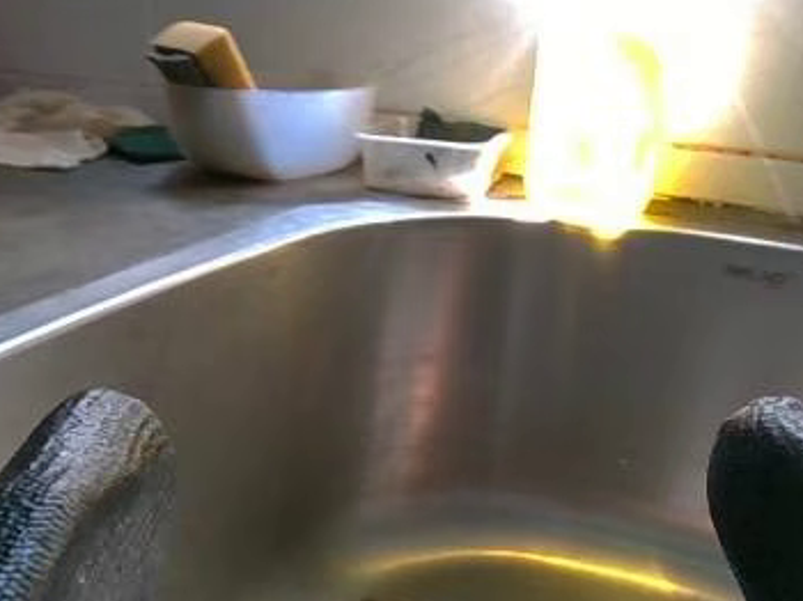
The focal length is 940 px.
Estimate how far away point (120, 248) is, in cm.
42.4
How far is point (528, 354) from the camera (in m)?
0.524
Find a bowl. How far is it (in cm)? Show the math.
Pixel: (260, 134)
Edges: (267, 180), (269, 90)
Size in pixels = √((269 − 267)² + (180 − 90)²) = 90 px
Actual size ≈ 5.2 cm
Depth = focal length × actual size / size in pixels = 940 × 5.2 / 90 = 54.3 cm
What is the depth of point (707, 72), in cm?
51.5
